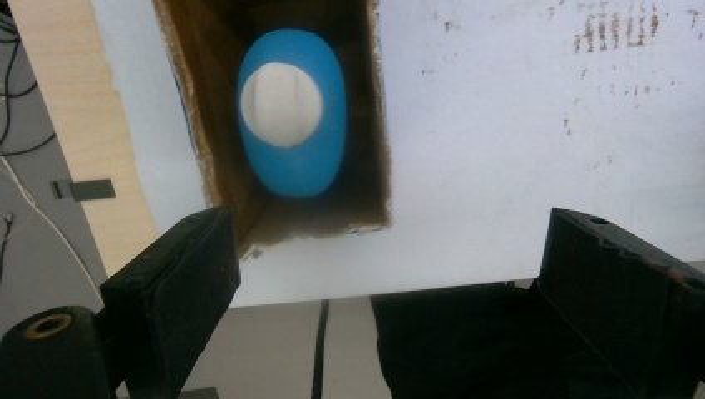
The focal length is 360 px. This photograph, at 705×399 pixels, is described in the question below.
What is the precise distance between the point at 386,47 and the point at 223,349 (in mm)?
1288

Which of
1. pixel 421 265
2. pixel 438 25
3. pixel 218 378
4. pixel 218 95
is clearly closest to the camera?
pixel 218 95

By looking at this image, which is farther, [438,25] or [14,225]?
[14,225]

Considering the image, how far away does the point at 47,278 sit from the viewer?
3.951 ft

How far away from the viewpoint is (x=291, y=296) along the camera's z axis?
416 millimetres

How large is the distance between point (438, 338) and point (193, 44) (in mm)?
467

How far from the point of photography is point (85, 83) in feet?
1.191

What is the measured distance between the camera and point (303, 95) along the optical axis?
15.5 cm

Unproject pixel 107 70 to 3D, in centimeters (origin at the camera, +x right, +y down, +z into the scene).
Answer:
(-24.6, -13.0, 35.8)

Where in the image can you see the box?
(376, 125)

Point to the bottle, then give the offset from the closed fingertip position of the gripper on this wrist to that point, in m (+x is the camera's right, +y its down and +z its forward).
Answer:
(293,170), offset (-0.040, -0.023, 0.070)

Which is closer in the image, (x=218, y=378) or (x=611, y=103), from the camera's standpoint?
(x=611, y=103)

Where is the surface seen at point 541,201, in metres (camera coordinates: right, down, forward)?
(0.197, 0.002, 0.377)

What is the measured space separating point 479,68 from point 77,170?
0.432 meters

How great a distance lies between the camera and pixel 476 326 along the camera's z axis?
1.650 ft

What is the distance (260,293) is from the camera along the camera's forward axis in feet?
1.354

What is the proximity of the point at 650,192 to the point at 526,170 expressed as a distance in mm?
139

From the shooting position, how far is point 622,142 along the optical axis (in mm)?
358

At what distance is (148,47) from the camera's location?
0.343 metres
